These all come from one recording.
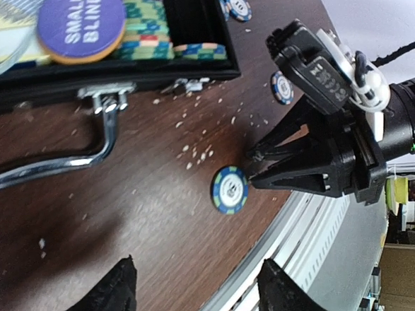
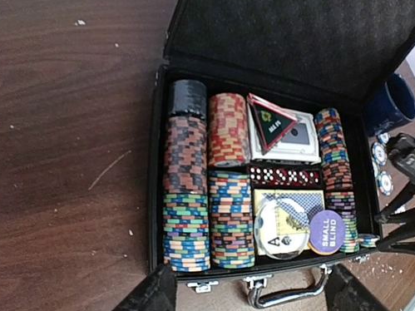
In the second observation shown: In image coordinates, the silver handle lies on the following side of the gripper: right.
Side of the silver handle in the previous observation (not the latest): left.
